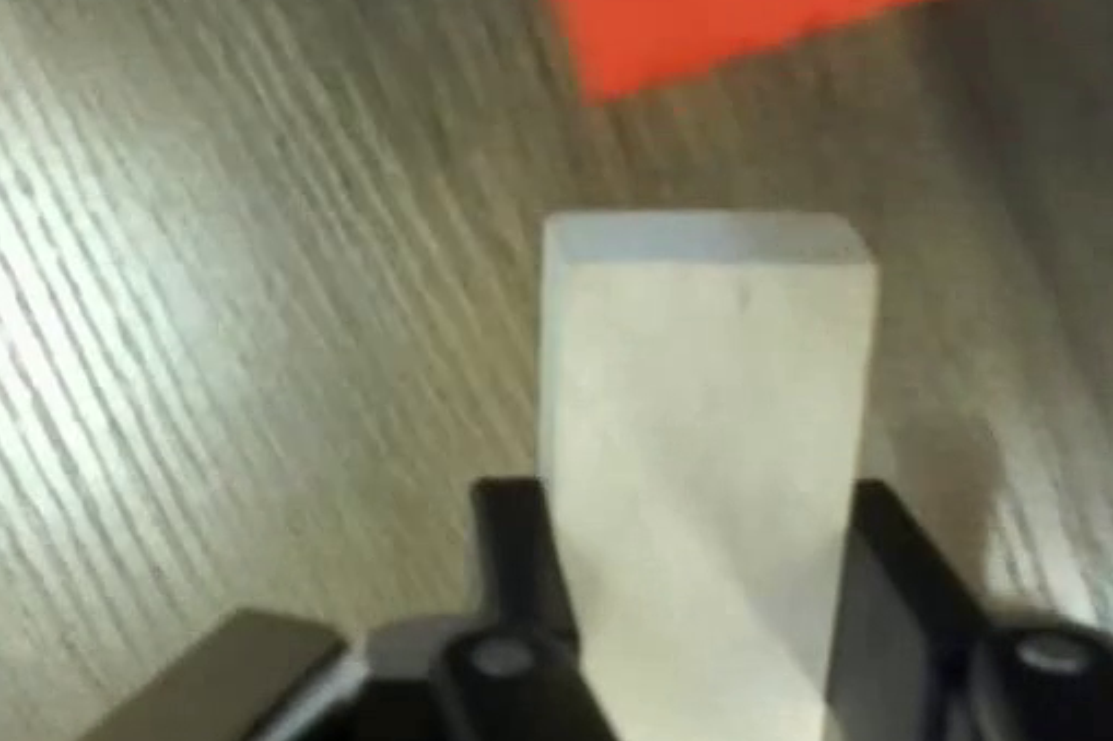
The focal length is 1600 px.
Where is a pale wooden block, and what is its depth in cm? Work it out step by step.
Position in the image: (705, 302)
Endpoints: (550, 499), (850, 505)
Apparent span = sqrt((850 - 550)^2 + (505 - 499)^2) = 300 px
Actual span ≈ 2.9 cm
Distance = focal length * actual span / apparent span = 1600 * 2.9 / 300 = 15.5 cm
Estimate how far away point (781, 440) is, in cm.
15.5
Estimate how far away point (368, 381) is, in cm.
21.5
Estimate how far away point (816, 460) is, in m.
0.156
